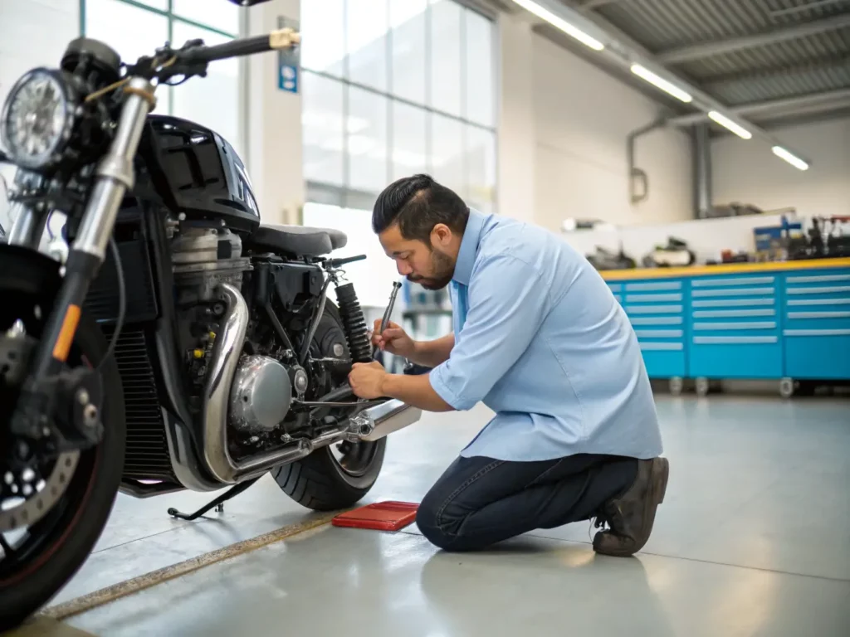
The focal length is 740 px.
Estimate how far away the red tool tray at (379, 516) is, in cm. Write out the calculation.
Opposite edges: (332, 518), (415, 518)
Physical size ≈ 22.4 cm
Size in the image = 415 - 332 = 83 px
Distance from the camera = focal length × physical size / size in the image = 740 × 22.4 / 83 = 199.7 cm
